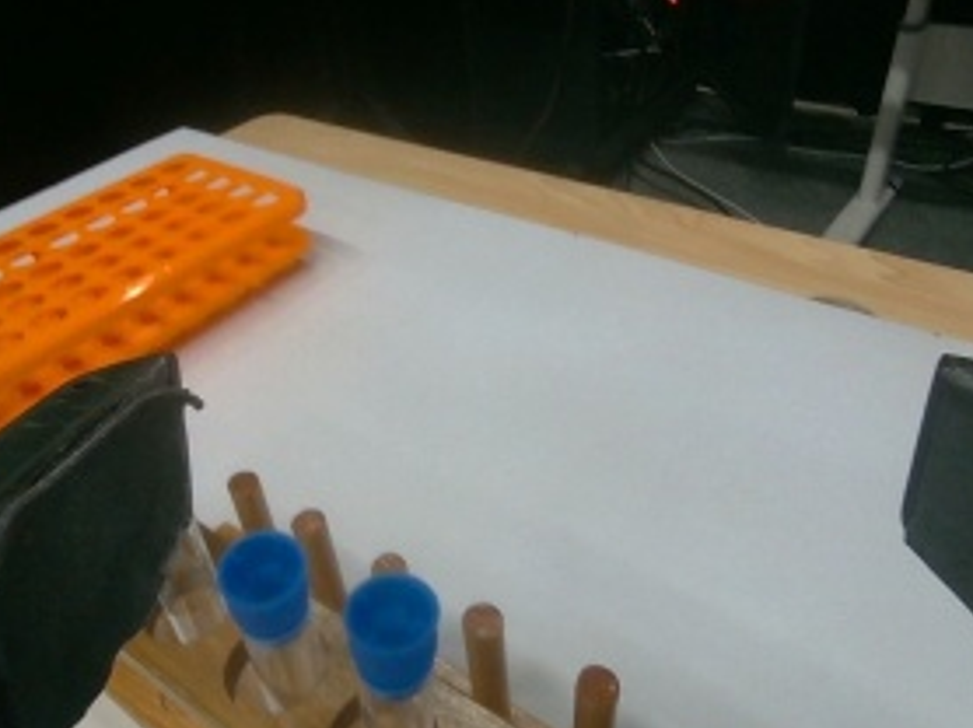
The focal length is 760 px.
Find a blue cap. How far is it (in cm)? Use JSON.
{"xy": [393, 603], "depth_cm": 13.4}
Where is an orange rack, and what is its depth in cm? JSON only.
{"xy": [68, 299], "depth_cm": 37.1}
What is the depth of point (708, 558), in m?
0.279
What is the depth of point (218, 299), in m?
0.415
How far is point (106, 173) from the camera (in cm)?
60.5
